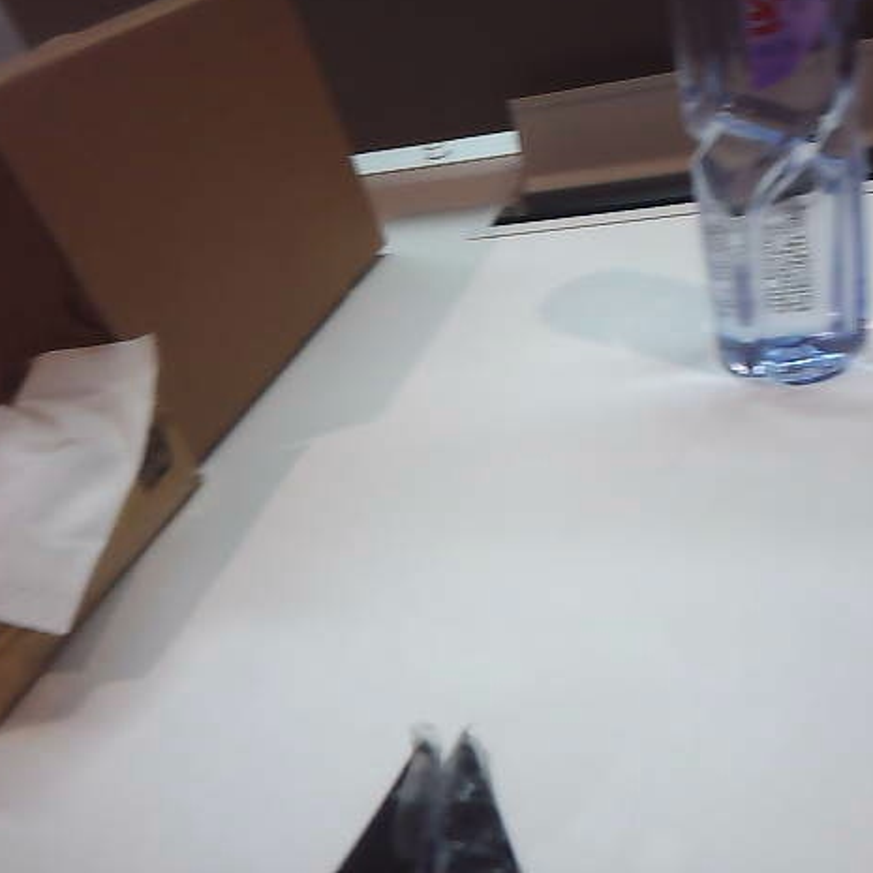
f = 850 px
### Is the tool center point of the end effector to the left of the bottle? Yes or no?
yes

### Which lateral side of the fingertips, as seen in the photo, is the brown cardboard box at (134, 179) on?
left

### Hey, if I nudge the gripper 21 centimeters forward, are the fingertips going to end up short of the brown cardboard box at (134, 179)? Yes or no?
yes

